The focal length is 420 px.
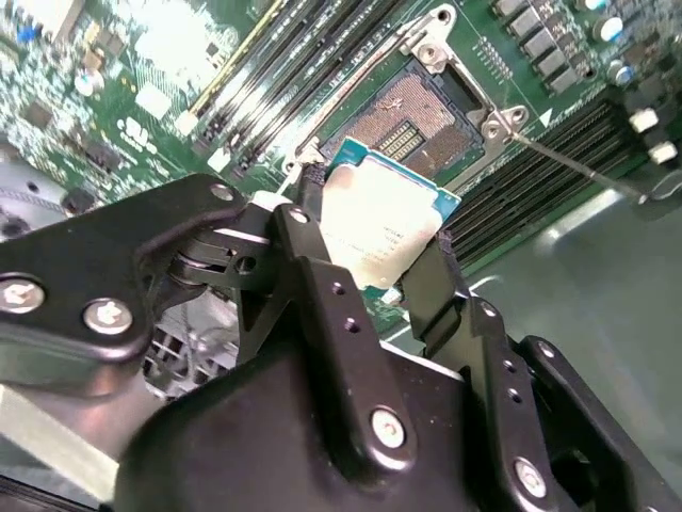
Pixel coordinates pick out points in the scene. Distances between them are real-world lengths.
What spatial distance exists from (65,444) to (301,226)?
0.218 feet

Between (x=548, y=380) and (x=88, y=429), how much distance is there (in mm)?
100

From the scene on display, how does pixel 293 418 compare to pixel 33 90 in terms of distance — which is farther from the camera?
pixel 33 90

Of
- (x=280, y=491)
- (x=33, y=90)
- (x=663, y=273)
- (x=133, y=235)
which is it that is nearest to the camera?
(x=280, y=491)

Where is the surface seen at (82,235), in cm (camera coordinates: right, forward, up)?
(-4.5, 7.3, 0.3)

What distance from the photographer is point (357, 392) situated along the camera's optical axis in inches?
2.56

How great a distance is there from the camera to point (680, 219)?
17.9 cm

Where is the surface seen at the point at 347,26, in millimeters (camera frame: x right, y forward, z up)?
(3, 171, 93)

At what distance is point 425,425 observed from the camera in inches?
2.98

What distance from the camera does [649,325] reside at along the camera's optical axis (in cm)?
16.1

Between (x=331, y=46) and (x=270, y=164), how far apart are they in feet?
0.21

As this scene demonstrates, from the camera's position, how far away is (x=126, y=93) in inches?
7.53

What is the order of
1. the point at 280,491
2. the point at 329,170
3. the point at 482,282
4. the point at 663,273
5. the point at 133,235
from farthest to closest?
the point at 482,282
the point at 663,273
the point at 329,170
the point at 133,235
the point at 280,491

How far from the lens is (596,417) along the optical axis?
9.4cm

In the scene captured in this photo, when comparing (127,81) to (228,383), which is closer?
(228,383)

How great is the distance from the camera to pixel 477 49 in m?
0.18

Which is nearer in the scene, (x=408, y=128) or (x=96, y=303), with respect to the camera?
(x=96, y=303)

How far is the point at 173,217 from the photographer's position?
0.09 m

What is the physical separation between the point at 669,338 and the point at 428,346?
97 mm

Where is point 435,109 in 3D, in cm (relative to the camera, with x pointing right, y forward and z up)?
(4.3, 18.9, 6.5)

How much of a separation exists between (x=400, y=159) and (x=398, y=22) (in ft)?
0.19

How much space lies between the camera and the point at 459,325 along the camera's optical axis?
11.8 centimetres

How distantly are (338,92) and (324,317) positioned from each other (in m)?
0.14
